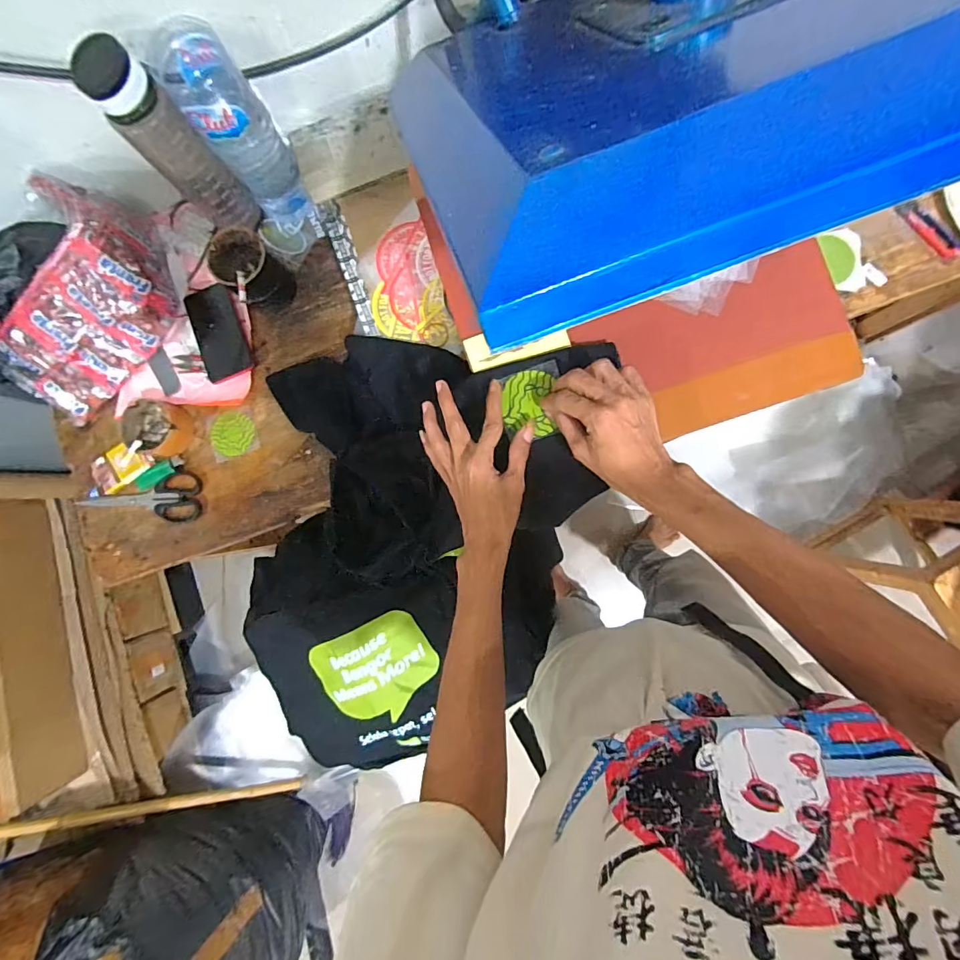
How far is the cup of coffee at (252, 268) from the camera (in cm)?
67.1
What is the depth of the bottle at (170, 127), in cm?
58.7
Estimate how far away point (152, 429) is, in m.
0.674
